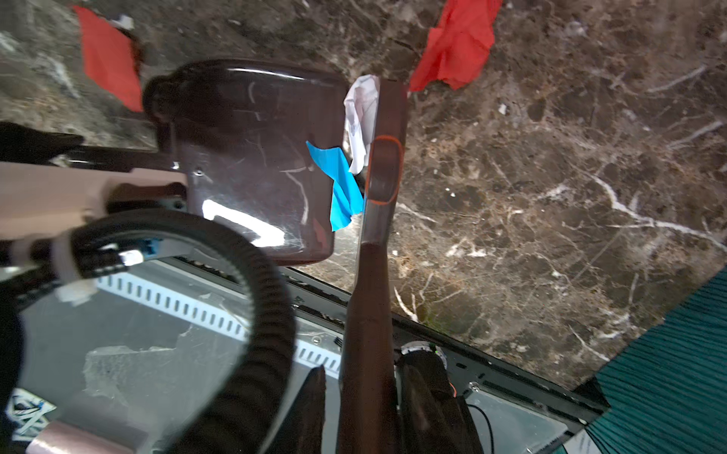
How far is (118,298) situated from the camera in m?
0.310

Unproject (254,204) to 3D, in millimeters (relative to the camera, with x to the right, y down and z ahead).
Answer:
(-104, -29, 250)

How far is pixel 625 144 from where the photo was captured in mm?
232

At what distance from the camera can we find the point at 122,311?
1.045 feet

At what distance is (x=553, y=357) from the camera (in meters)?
0.341

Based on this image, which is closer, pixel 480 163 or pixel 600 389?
pixel 480 163

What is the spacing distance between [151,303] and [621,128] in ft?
1.719

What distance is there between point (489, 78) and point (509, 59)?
0.019 metres

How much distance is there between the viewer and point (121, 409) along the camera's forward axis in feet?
1.300

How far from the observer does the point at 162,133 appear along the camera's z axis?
7.79 inches

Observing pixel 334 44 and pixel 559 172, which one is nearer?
pixel 334 44

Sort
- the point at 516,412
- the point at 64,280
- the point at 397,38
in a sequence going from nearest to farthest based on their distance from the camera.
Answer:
1. the point at 64,280
2. the point at 397,38
3. the point at 516,412

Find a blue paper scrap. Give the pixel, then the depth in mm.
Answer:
(340, 184), 245 mm

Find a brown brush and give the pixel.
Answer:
[383, 157]

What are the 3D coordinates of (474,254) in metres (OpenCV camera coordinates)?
(0.125, 0.019, 0.281)

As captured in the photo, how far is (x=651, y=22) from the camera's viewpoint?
0.646ft

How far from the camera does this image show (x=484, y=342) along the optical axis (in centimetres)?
33.2

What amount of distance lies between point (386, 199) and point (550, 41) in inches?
7.96

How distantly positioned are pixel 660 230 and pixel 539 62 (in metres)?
0.216
